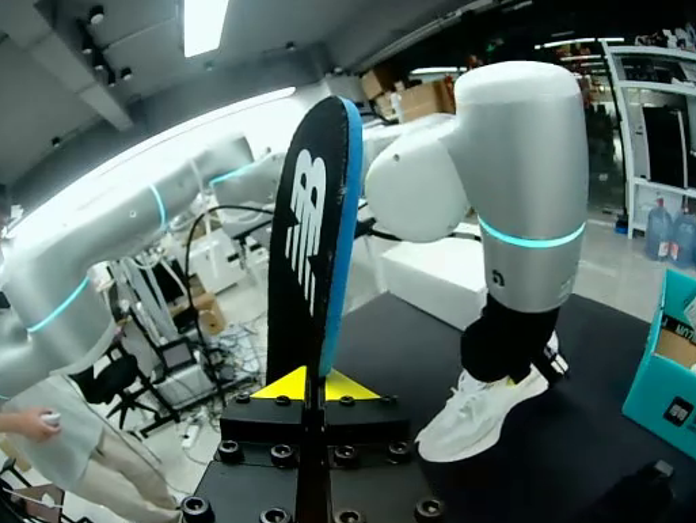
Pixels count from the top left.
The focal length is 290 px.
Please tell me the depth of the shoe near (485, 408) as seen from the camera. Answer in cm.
34.0 centimeters
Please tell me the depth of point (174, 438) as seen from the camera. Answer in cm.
140.7 centimeters
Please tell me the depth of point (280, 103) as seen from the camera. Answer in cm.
448.9 centimeters
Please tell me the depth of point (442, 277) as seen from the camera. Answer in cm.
65.8 centimeters
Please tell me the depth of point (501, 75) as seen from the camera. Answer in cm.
13.1 centimeters
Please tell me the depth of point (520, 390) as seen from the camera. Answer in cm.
35.1 centimeters
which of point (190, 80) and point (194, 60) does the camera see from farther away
point (190, 80)
